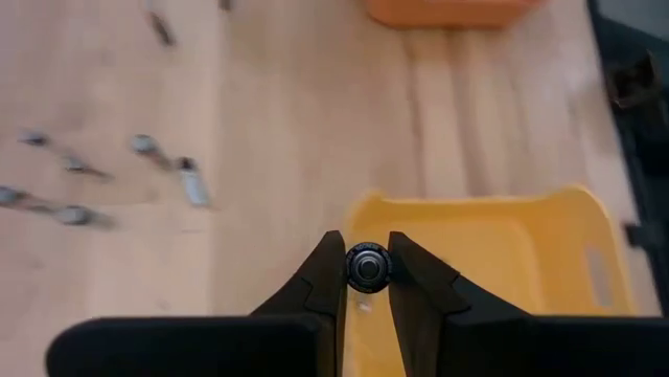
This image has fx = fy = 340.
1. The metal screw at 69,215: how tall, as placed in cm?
4.9
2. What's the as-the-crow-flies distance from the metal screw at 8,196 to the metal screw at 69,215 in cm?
4.3
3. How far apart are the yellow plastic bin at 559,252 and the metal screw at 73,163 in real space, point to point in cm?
42.3
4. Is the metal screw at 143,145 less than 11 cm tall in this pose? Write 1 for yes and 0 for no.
1
